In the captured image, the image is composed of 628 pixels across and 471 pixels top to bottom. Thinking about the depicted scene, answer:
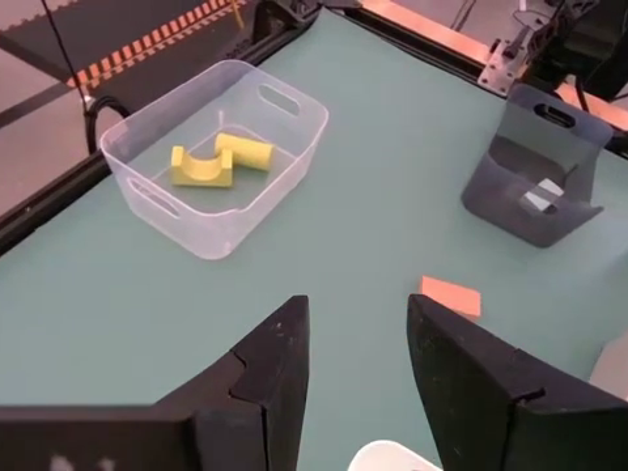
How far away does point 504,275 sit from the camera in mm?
458

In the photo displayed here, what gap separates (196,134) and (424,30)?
1.596 feet

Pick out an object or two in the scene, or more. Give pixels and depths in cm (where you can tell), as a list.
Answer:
- orange block [452, 295]: 41.5 cm
- dark grey bin [542, 177]

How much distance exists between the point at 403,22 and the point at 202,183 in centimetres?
51.8

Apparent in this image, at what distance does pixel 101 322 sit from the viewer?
353 mm

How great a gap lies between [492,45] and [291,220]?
56.0cm

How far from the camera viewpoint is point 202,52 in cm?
197.9

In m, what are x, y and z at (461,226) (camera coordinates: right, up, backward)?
(0.171, 0.010, -0.489)

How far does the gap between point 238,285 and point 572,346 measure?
0.338m

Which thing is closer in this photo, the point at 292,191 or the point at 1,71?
the point at 292,191

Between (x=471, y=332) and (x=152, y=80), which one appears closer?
(x=471, y=332)

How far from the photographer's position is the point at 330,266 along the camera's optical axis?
42.6 centimetres

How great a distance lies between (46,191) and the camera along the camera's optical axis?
40.3 centimetres

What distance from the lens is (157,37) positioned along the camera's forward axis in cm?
199.3

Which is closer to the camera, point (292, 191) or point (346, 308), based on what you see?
point (346, 308)

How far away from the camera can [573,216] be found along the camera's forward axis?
1.461ft

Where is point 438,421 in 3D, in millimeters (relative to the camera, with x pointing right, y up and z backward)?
(26, -38, -85)

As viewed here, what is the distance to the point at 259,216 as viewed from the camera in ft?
1.395
